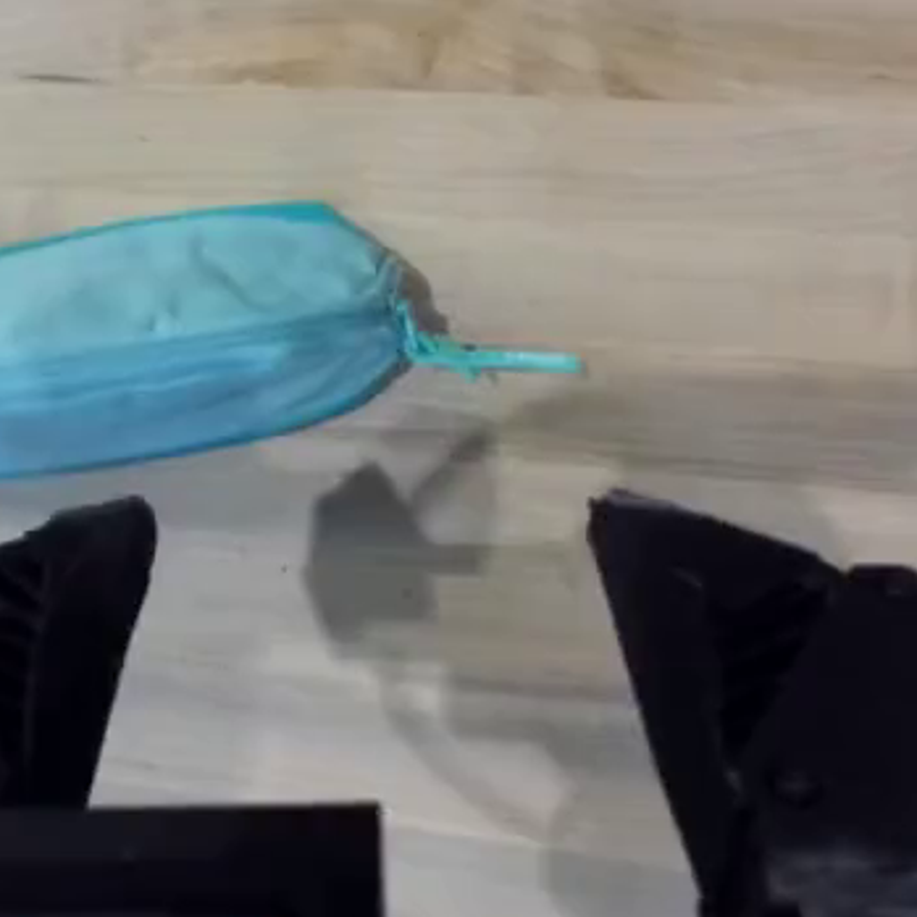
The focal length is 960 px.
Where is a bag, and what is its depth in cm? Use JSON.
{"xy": [177, 335], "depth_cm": 29.1}
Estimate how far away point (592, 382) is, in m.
0.357
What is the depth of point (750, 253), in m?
0.349
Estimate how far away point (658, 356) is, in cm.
35.4
